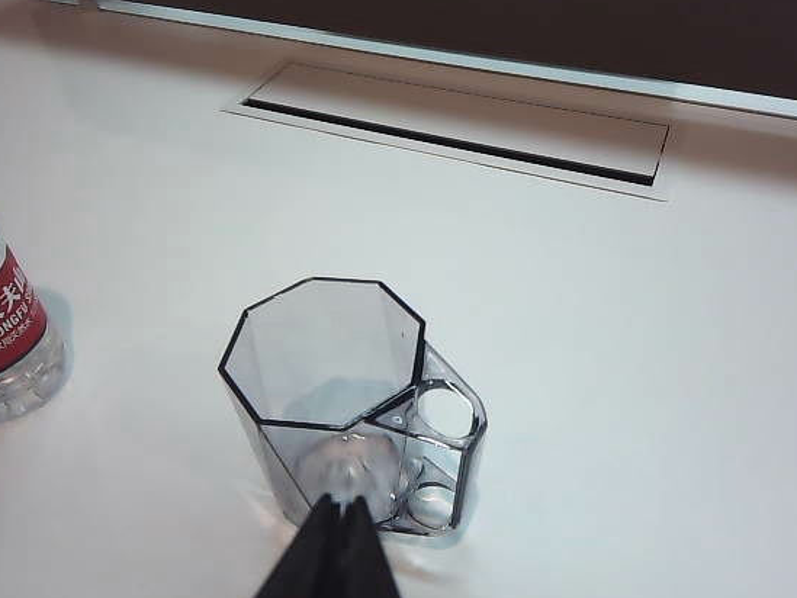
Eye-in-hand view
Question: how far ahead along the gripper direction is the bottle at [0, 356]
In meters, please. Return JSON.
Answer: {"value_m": 0.196}

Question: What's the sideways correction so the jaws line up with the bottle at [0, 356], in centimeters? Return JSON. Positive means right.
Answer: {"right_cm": -20.1}

